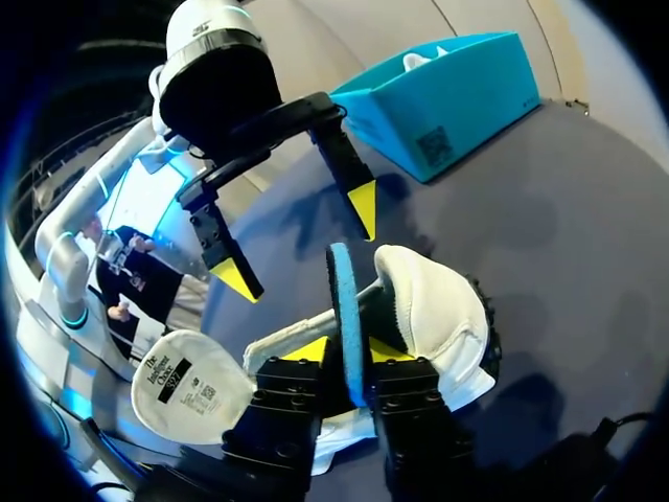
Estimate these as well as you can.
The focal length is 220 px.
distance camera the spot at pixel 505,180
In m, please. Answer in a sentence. The range from the camera to the spot at pixel 505,180 is 0.194 metres.
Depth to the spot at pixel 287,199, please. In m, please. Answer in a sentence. The estimated depth of the spot at pixel 287,199 from the camera is 0.568 metres.
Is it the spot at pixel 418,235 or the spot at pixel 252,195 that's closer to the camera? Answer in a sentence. Out of the spot at pixel 418,235 and the spot at pixel 252,195, closest to the camera is the spot at pixel 418,235.
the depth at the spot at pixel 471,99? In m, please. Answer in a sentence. Along the camera's viewing axis, the spot at pixel 471,99 is 0.195 metres out.
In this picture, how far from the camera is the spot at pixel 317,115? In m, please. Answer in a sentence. The distance between the lens and the spot at pixel 317,115 is 0.123 metres.
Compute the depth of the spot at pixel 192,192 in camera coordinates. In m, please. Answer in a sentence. From where the picture was taken, the spot at pixel 192,192 is about 0.122 metres away.
